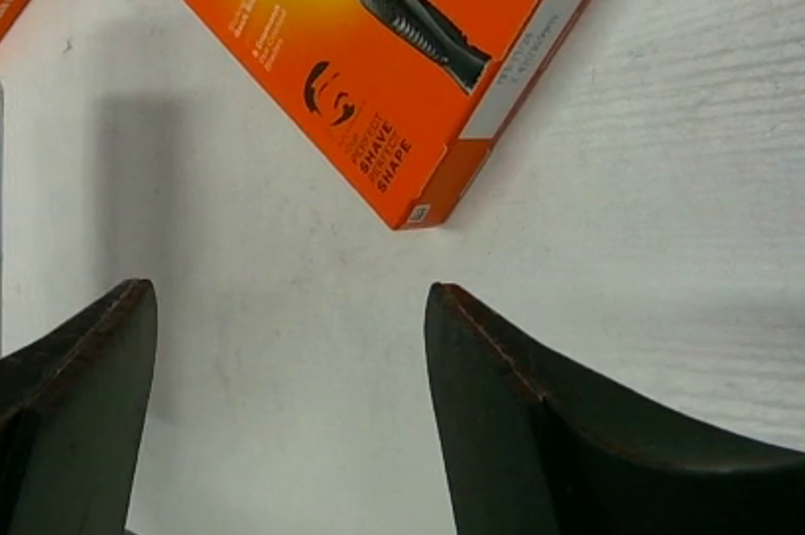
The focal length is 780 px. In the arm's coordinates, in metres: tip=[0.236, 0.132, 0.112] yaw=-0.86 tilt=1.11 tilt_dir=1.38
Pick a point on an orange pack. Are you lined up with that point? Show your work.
Orange pack: pixel (398, 6)
Where the gripper would land, going straight down: (590, 232)
Gap right in the picture ≈ -0.051 m
Gap up in the picture ≈ 0.066 m
Picture right, in the arm's axes = (cos(yaw), sin(yaw)) = (cos(-0.86), sin(-0.86)) = (0.652, -0.758)
Picture up, in the arm's axes = (-sin(yaw), cos(yaw)) = (0.758, 0.652)
Move = gap right · picture right + gap up · picture up = -0.051 · (0.652, -0.758) + 0.066 · (0.758, 0.652) = (0.017, 0.082) m
New position = tip + move = (0.236, 0.132) + (0.017, 0.082) = (0.253, 0.214) m
Length of the move = √(0.017² + 0.082²) = 0.084 m
Lined up (within 0.02 m)? 0.084 ≥ 0.02, so no
